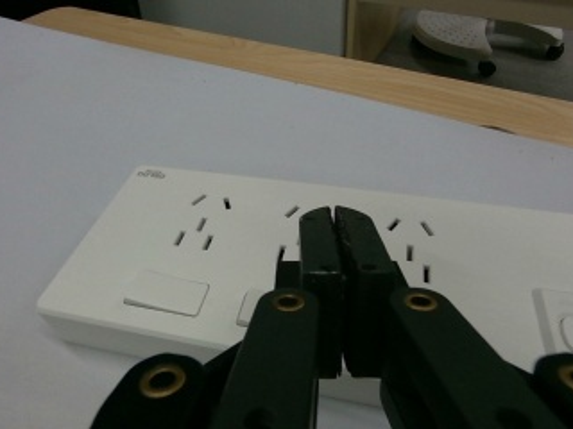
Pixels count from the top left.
Q: In terms of width, is the rocker switch smaller than 2.6 cm? (Y/N)
A: Y
Q: where is the power strip at 179,256 relative to the rocker switch at 163,295 in camera left/right, up/down, forward/back terms? I need it in cm. Positive means left and down and forward.
A: -0.2, -1.3, 1.3
